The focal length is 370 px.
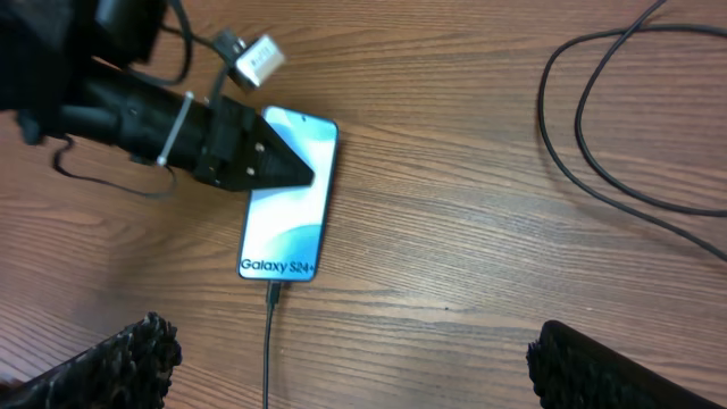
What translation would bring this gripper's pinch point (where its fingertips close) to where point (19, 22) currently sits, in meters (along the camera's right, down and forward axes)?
(-0.184, -0.133, 0.103)

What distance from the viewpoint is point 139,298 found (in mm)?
404

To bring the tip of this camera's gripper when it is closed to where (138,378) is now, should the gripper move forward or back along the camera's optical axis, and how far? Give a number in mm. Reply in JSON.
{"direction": "back", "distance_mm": 17}

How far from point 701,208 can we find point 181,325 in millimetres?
494

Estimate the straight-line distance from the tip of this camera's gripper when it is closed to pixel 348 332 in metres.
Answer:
0.263

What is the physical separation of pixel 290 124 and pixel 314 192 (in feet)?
0.224

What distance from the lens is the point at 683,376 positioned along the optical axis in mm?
278

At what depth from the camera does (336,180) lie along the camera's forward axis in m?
0.387

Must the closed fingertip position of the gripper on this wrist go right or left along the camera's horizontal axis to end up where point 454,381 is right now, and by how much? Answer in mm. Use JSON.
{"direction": "right", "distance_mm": 81}

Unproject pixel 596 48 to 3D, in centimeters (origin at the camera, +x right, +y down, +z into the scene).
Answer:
(23.4, -15.3, 36.0)

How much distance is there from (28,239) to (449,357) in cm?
52.5

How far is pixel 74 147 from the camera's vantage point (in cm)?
48.7

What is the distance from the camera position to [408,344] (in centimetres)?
32.9

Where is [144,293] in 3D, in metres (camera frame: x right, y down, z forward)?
(-0.237, 0.100, 0.404)

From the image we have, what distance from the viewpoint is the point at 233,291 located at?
0.381m

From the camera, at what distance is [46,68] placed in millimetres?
210

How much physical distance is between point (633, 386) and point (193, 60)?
539 millimetres

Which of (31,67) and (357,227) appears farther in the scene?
(357,227)

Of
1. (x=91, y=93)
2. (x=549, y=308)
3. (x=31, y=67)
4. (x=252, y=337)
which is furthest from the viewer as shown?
(x=252, y=337)

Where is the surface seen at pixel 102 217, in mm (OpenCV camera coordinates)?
(-313, 18, 445)

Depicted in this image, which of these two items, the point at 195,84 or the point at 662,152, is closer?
the point at 662,152

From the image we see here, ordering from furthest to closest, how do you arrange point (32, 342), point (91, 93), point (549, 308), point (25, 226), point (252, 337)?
point (25, 226), point (32, 342), point (252, 337), point (549, 308), point (91, 93)

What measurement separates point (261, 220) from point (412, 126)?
17.9 cm

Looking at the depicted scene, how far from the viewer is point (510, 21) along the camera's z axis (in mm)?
390

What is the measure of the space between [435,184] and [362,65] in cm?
16.5

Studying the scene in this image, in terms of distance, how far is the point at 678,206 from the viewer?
306 millimetres
